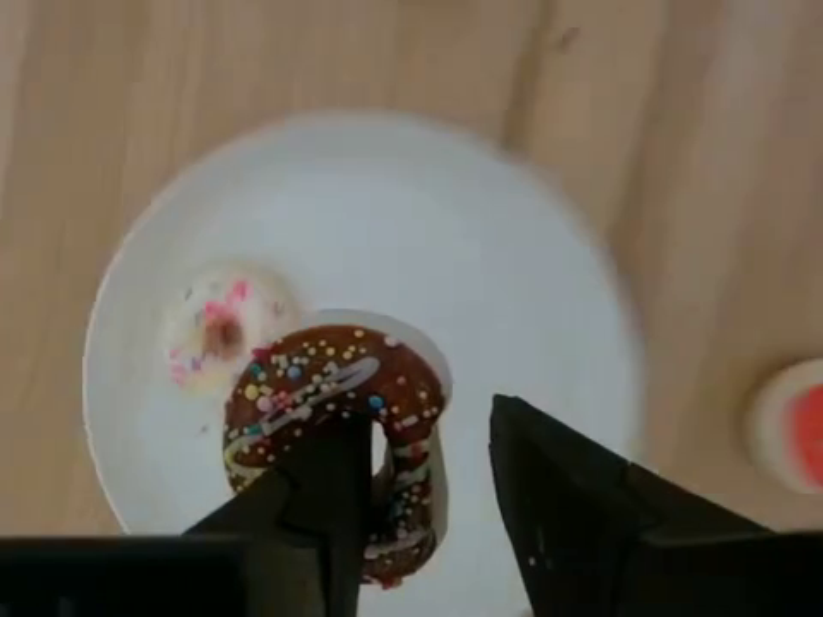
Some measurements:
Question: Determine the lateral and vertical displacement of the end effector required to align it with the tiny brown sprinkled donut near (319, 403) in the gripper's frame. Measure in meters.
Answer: Relative to where the gripper currently aims, the tiny brown sprinkled donut near (319, 403) lies 0.019m to the left and 0.010m up.

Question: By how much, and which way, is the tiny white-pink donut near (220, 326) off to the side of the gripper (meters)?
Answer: The lateral offset of the tiny white-pink donut near (220, 326) from the gripper fingertips is 0.067m to the left.

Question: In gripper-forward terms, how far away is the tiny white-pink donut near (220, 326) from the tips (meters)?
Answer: Moving straight along its axis, the tool tip reaches the level of the tiny white-pink donut near (220, 326) after 0.094m.

